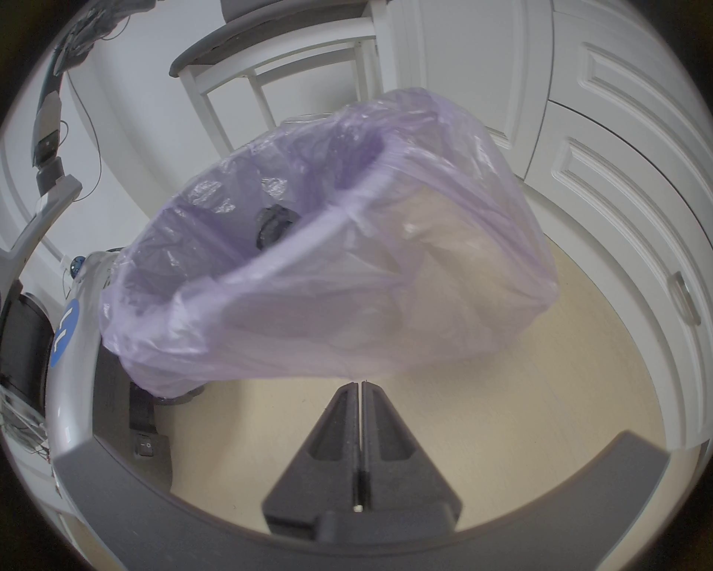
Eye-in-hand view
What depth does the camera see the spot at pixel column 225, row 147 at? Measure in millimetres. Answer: 283
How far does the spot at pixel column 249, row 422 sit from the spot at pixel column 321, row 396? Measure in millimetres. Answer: 123
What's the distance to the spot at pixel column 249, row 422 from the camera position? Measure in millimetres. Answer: 225
